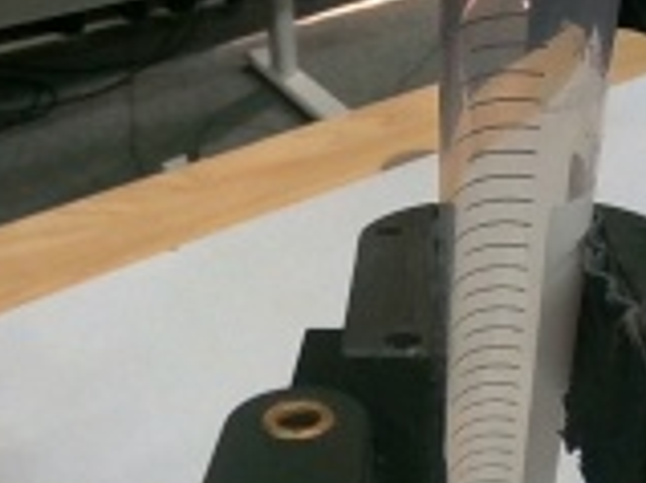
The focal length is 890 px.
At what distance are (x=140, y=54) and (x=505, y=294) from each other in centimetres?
211.6

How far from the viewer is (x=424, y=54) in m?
2.047

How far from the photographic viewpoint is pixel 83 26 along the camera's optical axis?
7.201ft

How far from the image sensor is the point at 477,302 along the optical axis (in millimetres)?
82

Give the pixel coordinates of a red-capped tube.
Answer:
[513, 200]

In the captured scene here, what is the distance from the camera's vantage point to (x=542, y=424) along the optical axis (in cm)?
9.2

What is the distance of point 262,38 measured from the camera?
7.025 ft

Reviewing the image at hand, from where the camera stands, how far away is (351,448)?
0.217ft

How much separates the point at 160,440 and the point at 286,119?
5.029ft

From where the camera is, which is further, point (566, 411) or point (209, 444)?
point (209, 444)

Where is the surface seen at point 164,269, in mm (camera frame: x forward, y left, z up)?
(396, 68, -13)

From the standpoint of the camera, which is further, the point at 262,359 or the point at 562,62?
the point at 262,359

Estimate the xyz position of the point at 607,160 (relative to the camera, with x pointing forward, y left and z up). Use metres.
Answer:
(0.452, -0.150, 0.043)

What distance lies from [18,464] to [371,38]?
1917mm

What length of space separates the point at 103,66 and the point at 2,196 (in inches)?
20.85

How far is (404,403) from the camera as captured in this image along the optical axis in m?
0.075

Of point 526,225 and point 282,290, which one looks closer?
point 526,225

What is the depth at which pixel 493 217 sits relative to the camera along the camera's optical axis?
0.076 metres
